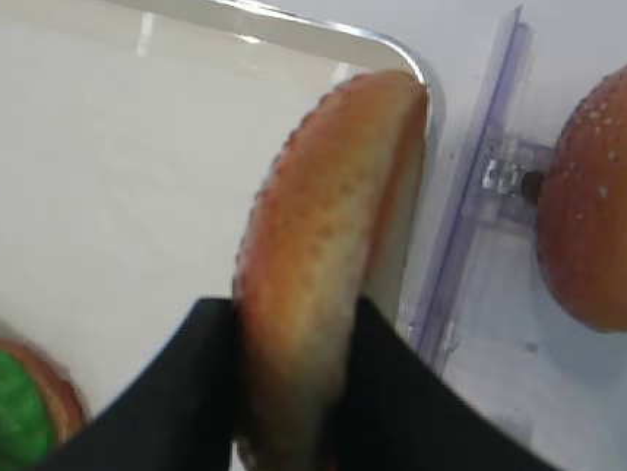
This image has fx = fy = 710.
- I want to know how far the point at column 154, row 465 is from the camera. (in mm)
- 70 millimetres
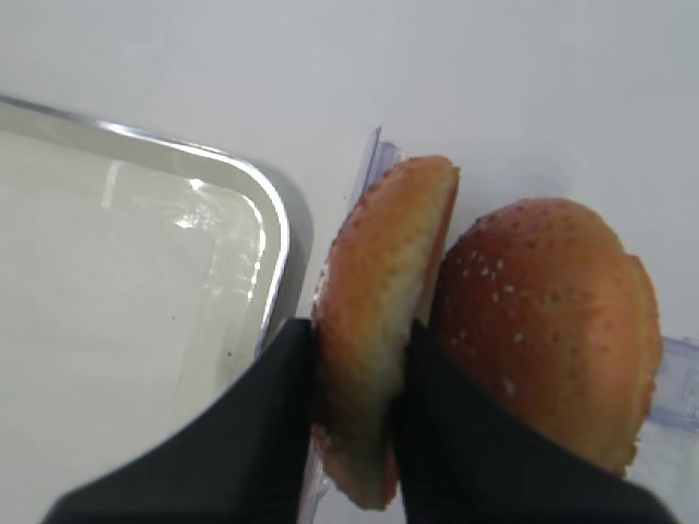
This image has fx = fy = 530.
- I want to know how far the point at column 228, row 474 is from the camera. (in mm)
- 62 millimetres
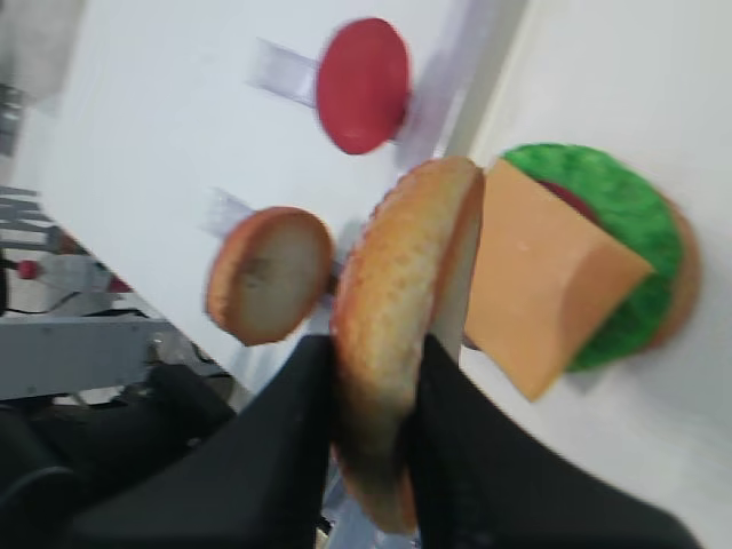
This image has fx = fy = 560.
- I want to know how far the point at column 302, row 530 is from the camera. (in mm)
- 75 millimetres
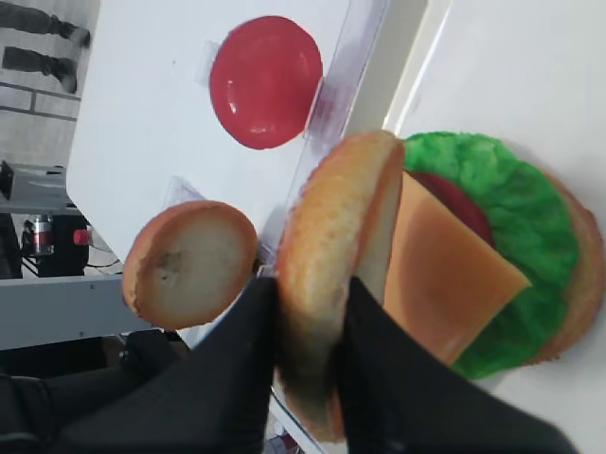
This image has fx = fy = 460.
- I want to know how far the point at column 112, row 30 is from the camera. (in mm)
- 569 millimetres
